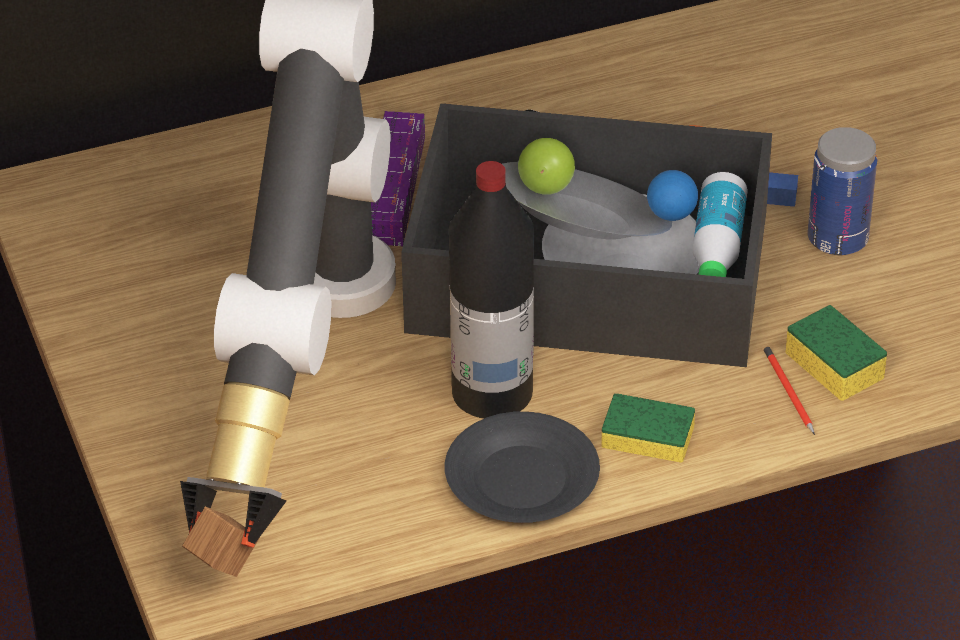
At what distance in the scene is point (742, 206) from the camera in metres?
3.29

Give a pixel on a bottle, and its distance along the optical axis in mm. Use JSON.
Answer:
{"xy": [491, 298], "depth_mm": 3052}

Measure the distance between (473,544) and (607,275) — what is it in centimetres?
33.9

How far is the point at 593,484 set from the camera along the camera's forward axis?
3071 millimetres

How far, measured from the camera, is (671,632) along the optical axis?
4.19m

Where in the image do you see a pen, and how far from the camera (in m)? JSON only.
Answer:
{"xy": [789, 389], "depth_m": 3.190}

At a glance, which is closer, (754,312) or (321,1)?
(321,1)

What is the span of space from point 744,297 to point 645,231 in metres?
0.16

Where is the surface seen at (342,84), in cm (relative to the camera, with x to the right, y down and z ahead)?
(-14.0, -24.1, 301.6)

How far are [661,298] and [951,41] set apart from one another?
0.69 m

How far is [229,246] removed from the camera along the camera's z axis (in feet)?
11.09

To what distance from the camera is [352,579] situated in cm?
300.3

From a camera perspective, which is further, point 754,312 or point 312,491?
point 754,312

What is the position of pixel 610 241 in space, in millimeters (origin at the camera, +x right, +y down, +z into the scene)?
(149, -89, 3363)

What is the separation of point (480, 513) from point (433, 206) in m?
0.44

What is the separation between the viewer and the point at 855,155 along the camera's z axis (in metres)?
3.27

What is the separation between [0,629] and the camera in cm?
420.8

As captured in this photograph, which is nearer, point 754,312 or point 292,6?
point 292,6

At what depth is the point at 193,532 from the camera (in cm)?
292.4
